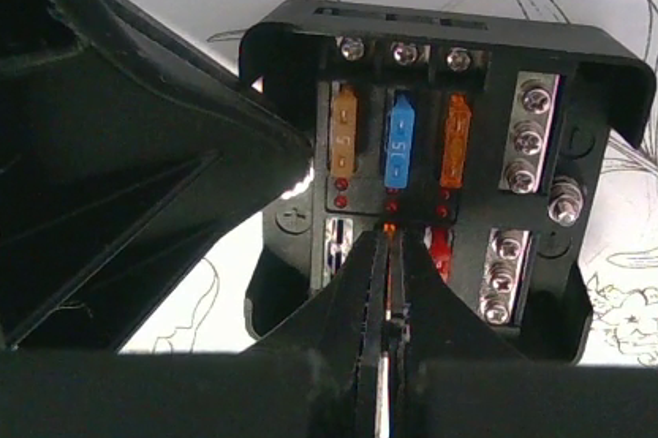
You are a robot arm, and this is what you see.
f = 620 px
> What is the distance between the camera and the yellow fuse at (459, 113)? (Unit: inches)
5.5 in.
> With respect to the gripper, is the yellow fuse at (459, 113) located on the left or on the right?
Right.
